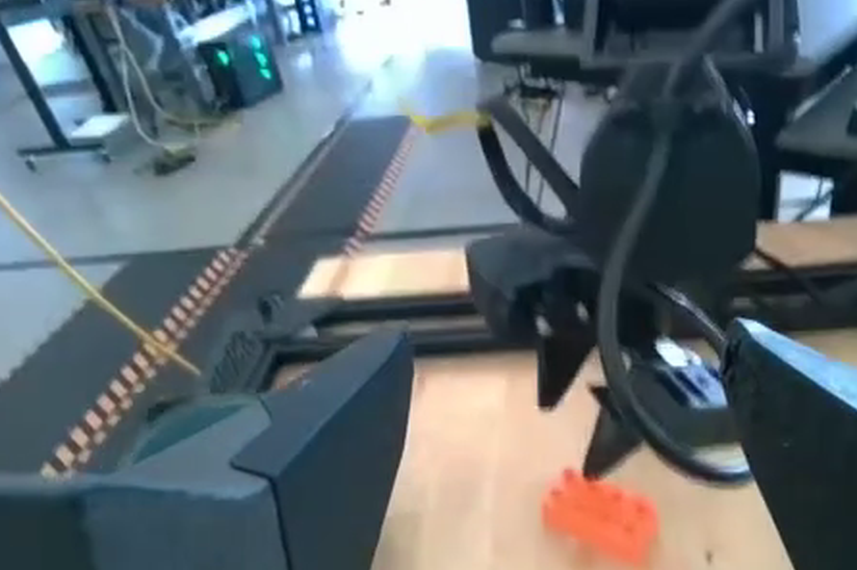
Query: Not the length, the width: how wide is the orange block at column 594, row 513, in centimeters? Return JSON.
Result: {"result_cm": 3.6}
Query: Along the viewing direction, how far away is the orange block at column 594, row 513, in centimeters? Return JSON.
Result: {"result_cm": 37.1}
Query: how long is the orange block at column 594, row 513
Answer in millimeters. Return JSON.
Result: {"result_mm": 69}
